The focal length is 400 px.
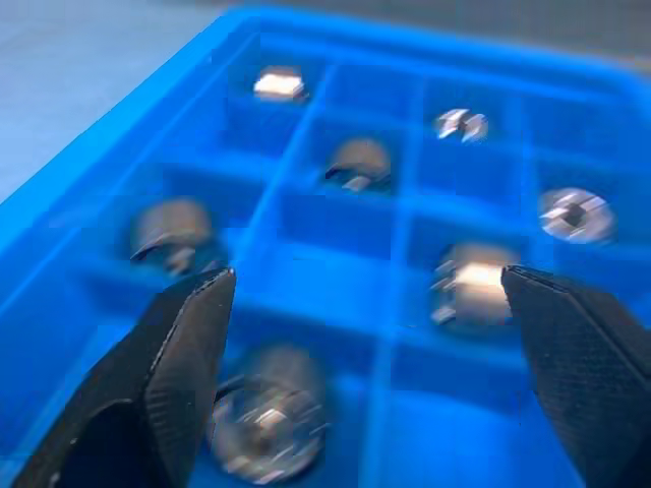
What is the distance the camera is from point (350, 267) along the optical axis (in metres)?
0.162

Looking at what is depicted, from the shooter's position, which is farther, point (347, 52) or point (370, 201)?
point (347, 52)

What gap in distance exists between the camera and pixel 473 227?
0.144 meters

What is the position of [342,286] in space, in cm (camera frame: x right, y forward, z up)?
(0.6, 15.6, -1.6)

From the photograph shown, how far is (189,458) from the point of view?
0.072 m

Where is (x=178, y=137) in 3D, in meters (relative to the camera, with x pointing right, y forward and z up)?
(-0.062, 0.166, 0.045)

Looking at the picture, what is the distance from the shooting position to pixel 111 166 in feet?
0.436

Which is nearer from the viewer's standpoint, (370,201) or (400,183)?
(370,201)

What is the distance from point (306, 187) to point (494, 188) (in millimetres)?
93

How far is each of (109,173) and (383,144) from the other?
0.114 meters

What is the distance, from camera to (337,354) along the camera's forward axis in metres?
0.122

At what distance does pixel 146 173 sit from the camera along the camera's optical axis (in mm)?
149

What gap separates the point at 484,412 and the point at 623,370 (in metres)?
0.076

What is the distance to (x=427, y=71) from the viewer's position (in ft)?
0.680

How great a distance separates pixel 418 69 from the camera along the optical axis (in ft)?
0.681

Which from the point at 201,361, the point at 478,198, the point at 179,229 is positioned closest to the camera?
the point at 201,361

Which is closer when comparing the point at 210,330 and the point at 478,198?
the point at 210,330

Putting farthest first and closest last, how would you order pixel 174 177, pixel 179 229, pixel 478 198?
pixel 478 198 → pixel 174 177 → pixel 179 229

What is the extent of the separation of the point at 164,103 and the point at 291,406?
0.402 ft

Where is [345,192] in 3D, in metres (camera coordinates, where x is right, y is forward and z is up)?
(0.007, 0.152, 0.020)

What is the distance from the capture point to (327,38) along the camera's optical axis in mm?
209
